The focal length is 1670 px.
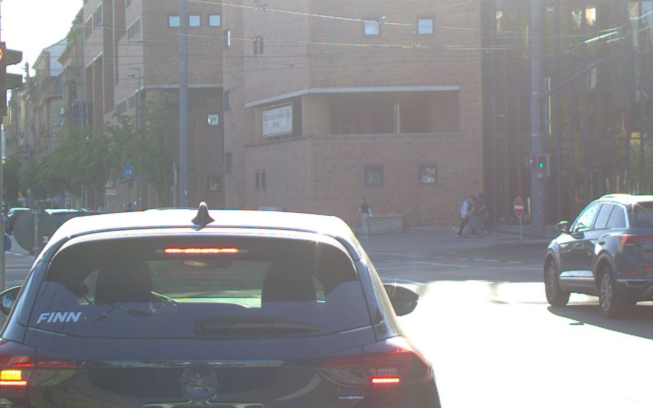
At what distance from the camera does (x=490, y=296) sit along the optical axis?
85.4 ft

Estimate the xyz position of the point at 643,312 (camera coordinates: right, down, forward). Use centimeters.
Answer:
(387, 132, 2049)

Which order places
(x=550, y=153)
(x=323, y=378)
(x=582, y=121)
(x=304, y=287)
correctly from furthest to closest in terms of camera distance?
1. (x=582, y=121)
2. (x=550, y=153)
3. (x=304, y=287)
4. (x=323, y=378)

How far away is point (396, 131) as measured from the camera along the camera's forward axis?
74.7 meters

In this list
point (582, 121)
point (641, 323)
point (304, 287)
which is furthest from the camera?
point (582, 121)

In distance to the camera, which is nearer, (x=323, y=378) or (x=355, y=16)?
(x=323, y=378)

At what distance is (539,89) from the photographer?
74.3 meters

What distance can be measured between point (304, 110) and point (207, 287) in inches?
2867

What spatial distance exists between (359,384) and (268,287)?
471 mm

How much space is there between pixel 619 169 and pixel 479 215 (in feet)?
27.7

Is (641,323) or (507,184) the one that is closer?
(641,323)

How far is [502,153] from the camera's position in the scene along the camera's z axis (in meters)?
75.9

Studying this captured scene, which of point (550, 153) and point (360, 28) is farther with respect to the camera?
point (360, 28)

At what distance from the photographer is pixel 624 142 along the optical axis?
3123 inches

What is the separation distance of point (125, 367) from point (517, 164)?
70.1m

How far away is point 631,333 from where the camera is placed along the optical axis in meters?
19.0

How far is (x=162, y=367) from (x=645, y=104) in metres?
68.6

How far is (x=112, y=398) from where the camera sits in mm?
5318

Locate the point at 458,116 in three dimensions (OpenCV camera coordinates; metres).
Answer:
(6.04, -3.99, 76.76)

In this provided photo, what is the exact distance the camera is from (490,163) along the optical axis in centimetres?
7463

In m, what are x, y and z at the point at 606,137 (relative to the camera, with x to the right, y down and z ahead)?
(12.20, -2.89, 72.92)

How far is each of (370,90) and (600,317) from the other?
5444cm

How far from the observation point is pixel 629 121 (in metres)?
72.6
